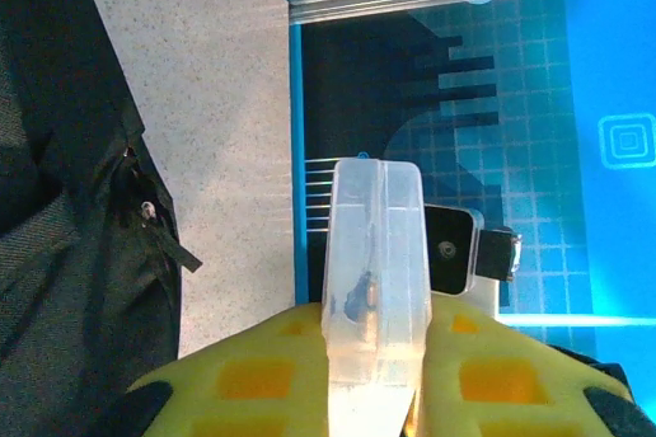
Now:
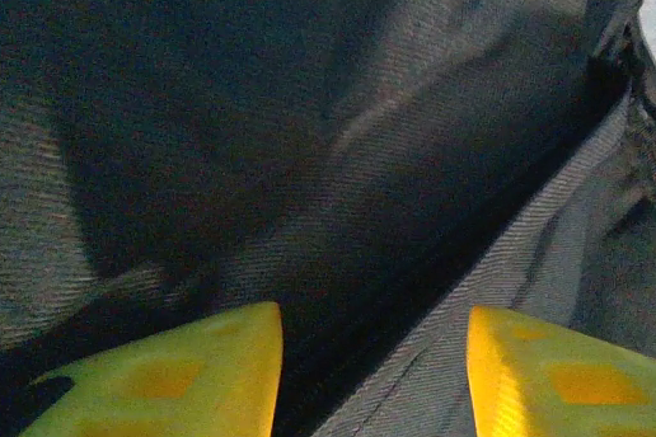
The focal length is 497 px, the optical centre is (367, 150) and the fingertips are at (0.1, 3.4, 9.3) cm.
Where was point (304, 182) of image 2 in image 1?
out of view
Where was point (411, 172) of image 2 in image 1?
out of view
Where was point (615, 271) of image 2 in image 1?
[127, 339]
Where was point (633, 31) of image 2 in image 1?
[138, 151]
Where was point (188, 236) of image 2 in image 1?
out of view
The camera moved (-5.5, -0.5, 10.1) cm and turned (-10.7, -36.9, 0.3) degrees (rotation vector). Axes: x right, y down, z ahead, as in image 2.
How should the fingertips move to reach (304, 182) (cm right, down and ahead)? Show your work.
Same point in image 1: out of view, so can't triangulate
Depth by eye ≈ 9.6 cm
Right of the camera = (x − centre x) × depth ÷ focal length = (304 − 367) × 9.6 ÷ 497 = -1.2 cm
Down from the camera = (y − centre y) × depth ÷ focal length = (182 − 150) × 9.6 ÷ 497 = 0.6 cm
From the fingertips = (right, down, depth) − fingertips = (-1.2, 0.6, 9.6) − (0.1, 3.4, 9.3) = (-1.3, -2.8, 0.3) cm
Is that point where the fingertips would close? no
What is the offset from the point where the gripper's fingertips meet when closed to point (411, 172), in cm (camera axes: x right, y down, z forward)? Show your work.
Same point in image 1: out of view, so can't triangulate
Depth by eye ≈ 11.3 cm
Right of the camera = (x − centre x) × depth ÷ focal length = (411 − 367) × 11.3 ÷ 497 = 1.0 cm
Down from the camera = (y − centre y) × depth ÷ focal length = (172 − 150) × 11.3 ÷ 497 = 0.5 cm
From the fingertips = (right, down, depth) − fingertips = (1.0, 0.5, 11.3) − (0.1, 3.4, 9.3) = (0.9, -2.9, 2.0) cm
Is that point where the fingertips would close? no
